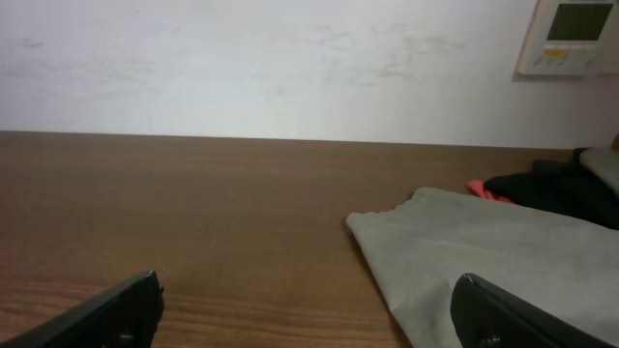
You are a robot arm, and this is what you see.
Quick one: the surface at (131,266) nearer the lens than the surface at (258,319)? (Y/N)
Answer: N
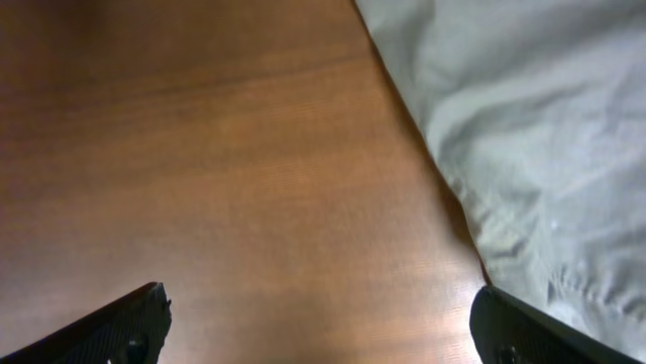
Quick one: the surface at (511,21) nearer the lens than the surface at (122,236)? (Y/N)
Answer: Y
